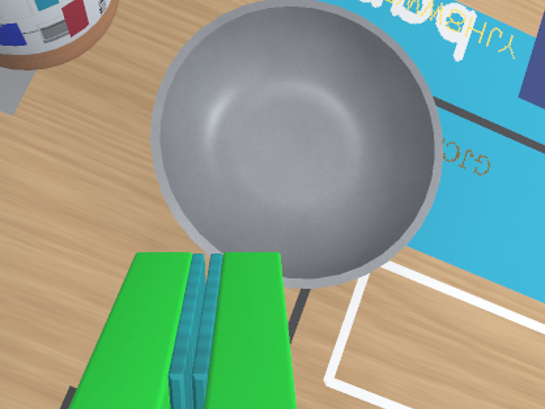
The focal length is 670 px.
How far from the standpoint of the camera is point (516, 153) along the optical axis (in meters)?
0.257

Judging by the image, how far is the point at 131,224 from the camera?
230mm

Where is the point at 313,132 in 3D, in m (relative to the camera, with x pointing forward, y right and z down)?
(0.241, 0.015, -0.026)

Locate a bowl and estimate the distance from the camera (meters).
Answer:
(297, 140), 0.239 meters

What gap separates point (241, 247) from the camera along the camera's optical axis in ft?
0.723

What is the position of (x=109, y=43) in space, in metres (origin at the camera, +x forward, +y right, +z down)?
(0.237, -0.058, -0.057)

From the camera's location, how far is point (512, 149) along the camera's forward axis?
0.844 feet

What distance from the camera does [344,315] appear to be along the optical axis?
23.7 centimetres

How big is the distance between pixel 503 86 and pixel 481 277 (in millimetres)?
76

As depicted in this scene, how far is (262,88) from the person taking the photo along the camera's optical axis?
0.787ft

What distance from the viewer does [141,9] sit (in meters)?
0.241

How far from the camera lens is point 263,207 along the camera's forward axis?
234 millimetres
